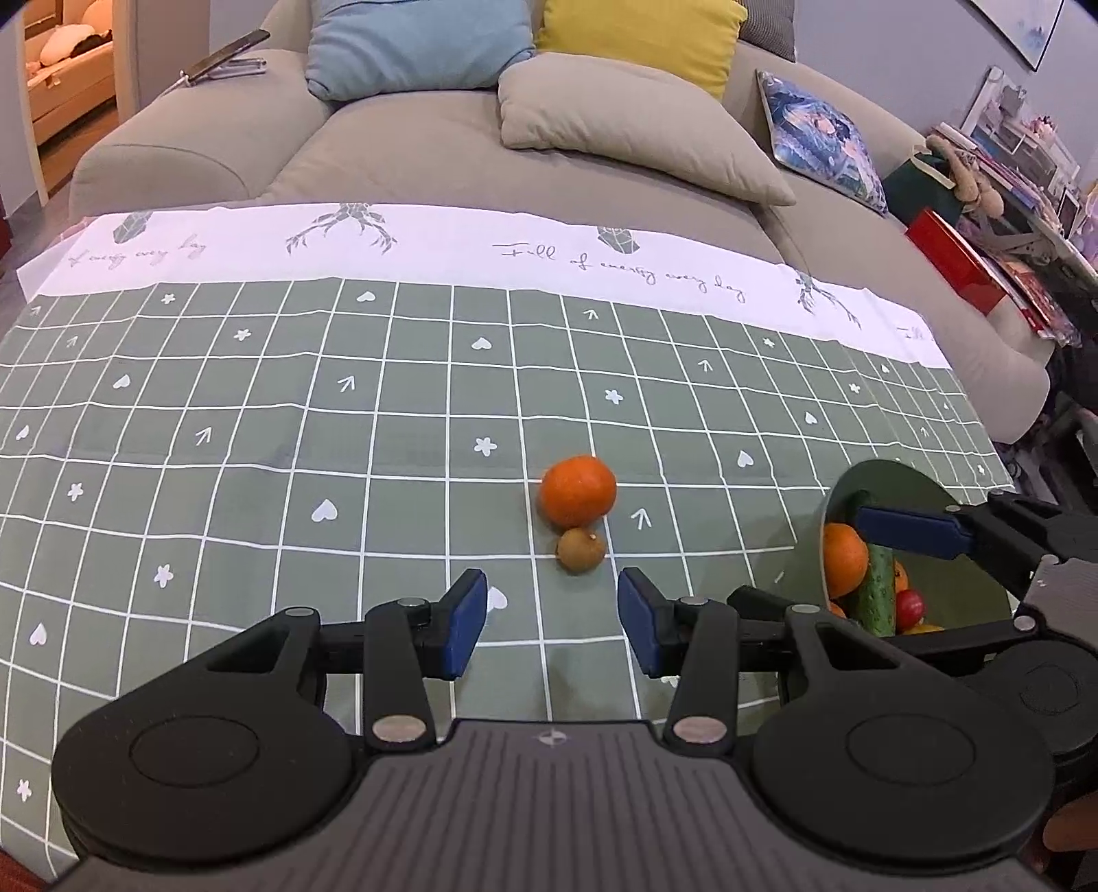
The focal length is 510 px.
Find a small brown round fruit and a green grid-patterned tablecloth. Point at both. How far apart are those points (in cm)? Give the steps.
Small brown round fruit: pixel (580, 549), depth ~ 27.2 cm
Green grid-patterned tablecloth: pixel (275, 426), depth ~ 29.3 cm
Difference in the image plane ~ 20.4 cm
Depth difference = 29.3 - 27.2 = 2.1 cm
Straight-line distance = sqrt(difference in the image plane**2 + depth difference**2) = sqrt(20.4**2 + 2.1**2) = 20.5 cm
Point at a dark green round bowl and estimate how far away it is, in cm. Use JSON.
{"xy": [961, 591], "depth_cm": 27.5}
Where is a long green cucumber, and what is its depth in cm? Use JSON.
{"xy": [879, 591], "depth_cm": 25.8}
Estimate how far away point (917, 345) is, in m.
0.578
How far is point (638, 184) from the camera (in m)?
0.615
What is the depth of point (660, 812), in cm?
4.6
